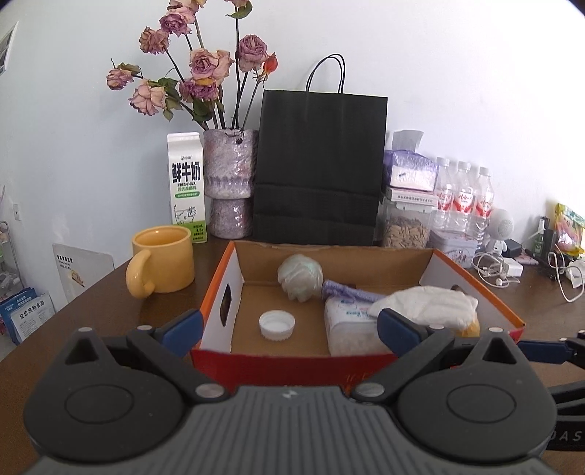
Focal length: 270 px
**Question:** Which of pixel (141, 210) and pixel (233, 380) is at the greater distance from the camera?
**Answer:** pixel (141, 210)

**Question:** which one is more distant pixel (384, 72) or pixel (309, 384)
**Answer:** pixel (384, 72)

**Question:** From this vantage point, how far off is pixel (336, 126)?
**Answer:** about 49.0 centimetres

**Question:** If I'm looking through this camera, how far away is pixel (222, 125)?
**Answer:** about 50.6 centimetres

**Question:** What's the camera depth reading for pixel (257, 135)?
**Answer:** about 54.2 centimetres

